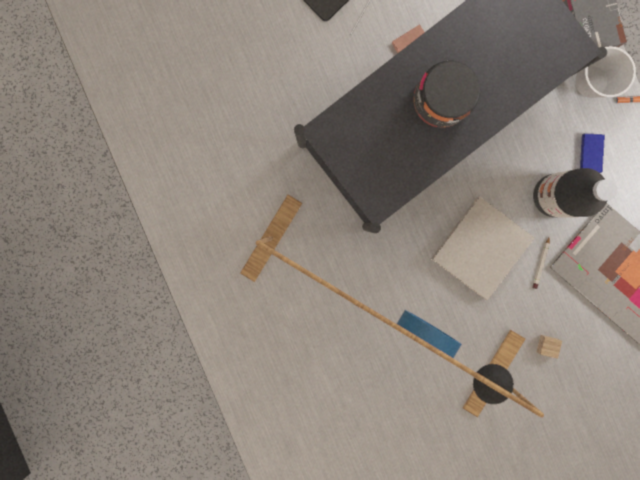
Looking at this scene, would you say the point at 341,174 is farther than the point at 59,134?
No

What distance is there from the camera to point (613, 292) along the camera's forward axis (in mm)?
1643

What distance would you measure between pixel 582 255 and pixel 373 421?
46.1 centimetres

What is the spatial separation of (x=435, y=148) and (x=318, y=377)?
19.17 inches

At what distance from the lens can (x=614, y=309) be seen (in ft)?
5.394

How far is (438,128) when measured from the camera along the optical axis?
139.8cm

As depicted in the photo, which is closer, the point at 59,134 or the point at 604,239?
the point at 604,239

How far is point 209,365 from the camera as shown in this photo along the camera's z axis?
1659 mm

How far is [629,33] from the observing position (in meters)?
2.457

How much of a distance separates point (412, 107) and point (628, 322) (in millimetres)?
575

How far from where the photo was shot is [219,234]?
5.428ft

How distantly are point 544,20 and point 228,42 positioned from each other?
1.799 ft

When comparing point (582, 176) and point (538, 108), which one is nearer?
point (582, 176)

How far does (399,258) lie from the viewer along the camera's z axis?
1656 mm

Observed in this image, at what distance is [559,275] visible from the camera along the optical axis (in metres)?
1.655

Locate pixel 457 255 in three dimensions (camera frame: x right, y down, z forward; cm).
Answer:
(23.4, 2.6, 162.5)

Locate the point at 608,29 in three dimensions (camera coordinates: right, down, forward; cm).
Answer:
(47.5, -34.6, 157.1)
